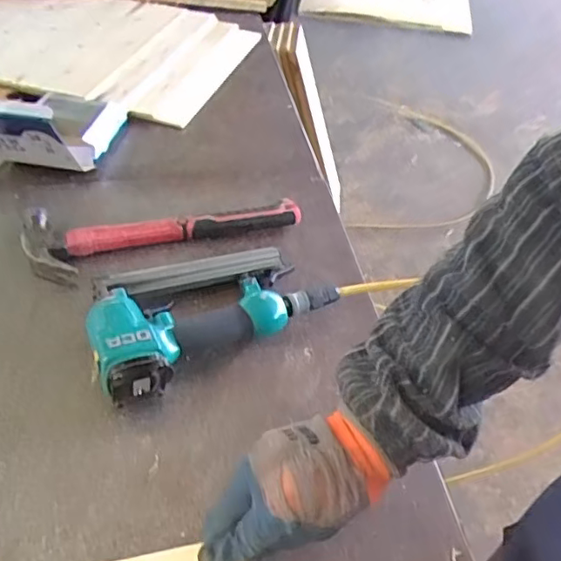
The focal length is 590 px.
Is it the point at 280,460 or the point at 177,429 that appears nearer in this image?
the point at 280,460

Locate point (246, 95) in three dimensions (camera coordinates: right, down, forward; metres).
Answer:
(-0.057, -0.313, 0.993)

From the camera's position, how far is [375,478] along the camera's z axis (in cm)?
42.6

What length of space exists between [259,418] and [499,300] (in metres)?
0.260

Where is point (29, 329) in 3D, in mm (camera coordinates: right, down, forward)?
(-264, 52, 617)

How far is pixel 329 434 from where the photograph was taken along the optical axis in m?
0.437

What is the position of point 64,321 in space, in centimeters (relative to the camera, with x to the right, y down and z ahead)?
(-23.3, 4.5, 63.4)

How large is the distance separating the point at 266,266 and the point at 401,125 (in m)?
1.991

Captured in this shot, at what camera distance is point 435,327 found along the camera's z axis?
417 mm

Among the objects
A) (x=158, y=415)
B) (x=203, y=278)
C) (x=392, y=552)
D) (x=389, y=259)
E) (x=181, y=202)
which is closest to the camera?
(x=392, y=552)

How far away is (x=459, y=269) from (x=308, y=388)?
23.6cm

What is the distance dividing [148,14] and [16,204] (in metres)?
0.657

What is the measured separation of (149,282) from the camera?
0.631 meters

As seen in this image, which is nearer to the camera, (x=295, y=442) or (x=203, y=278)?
(x=295, y=442)

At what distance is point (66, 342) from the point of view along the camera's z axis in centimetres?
61.4

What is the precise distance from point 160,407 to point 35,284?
23.9cm

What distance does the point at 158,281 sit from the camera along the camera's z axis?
635 mm

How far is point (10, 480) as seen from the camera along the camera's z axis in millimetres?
495

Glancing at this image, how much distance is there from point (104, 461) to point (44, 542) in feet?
0.247

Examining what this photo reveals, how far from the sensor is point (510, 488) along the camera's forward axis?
131.2 centimetres

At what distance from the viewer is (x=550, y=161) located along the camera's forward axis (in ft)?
1.230

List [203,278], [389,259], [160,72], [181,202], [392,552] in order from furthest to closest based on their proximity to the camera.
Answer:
[389,259] > [160,72] > [181,202] > [203,278] > [392,552]

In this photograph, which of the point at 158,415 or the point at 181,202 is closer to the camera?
the point at 158,415
